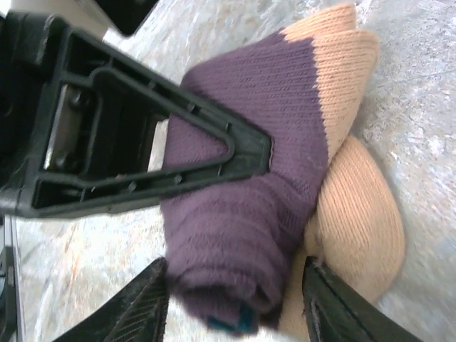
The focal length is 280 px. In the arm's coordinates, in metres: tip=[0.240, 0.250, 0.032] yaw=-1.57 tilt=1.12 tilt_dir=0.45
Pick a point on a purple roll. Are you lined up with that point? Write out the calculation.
Purple roll: pixel (242, 214)
Spot straight below the gripper: (236, 273)
Gap right in the image ≈ 0.015 m
Gap up in the image ≈ 0.015 m
Image right, in the arm's axes = (cos(yaw), sin(yaw)) = (cos(-1.57), sin(-1.57)) = (0.001, -1.000)
Image up, in the arm's axes = (-sin(yaw), cos(yaw)) = (1.000, 0.001)
Move = gap right * image right + gap up * image up = 0.015 * (0.001, -1.000) + 0.015 * (1.000, 0.001) = (0.015, -0.015) m
Target = tip + move = (0.240, 0.250) + (0.015, -0.015) = (0.255, 0.235) m
Distance to move = sqrt(0.015^2 + (-0.015)^2) = 0.021 m
Lined up (within 0.02 m)? 0.021 >= 0.02, so no
